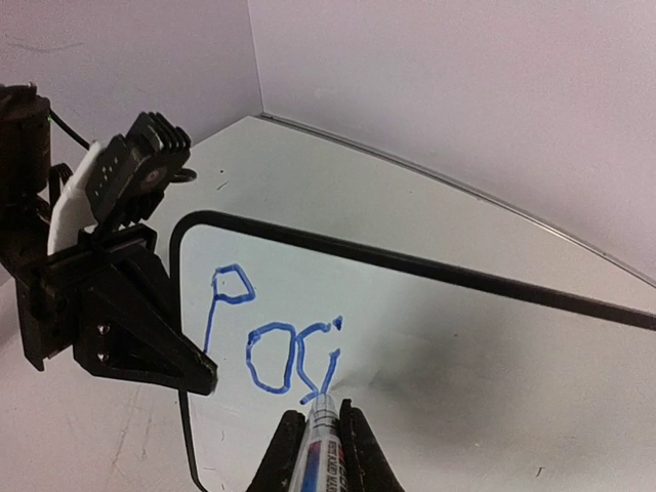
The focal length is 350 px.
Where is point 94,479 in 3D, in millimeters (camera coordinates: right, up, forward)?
(-204, -210, 226)

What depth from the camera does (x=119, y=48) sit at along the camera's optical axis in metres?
0.43

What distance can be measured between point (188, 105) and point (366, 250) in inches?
23.42

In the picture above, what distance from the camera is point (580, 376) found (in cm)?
10.6

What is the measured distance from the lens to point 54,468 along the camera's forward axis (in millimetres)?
226

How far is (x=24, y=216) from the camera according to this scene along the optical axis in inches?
6.69

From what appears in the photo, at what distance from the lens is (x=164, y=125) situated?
140 mm

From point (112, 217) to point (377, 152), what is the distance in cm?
51.1

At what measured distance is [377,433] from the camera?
0.14 m

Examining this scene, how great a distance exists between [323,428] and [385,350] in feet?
0.18

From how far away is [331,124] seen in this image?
635mm

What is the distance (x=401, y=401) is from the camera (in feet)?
0.44

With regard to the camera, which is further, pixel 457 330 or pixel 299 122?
pixel 299 122

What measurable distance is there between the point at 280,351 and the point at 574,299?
0.390ft

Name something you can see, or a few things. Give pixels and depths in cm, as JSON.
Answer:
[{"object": "marker", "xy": [325, 444], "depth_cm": 7.3}]

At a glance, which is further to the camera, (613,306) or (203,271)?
(203,271)

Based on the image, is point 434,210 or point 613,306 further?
point 434,210

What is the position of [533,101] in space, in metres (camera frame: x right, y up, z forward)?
(0.265, 0.181, 0.359)
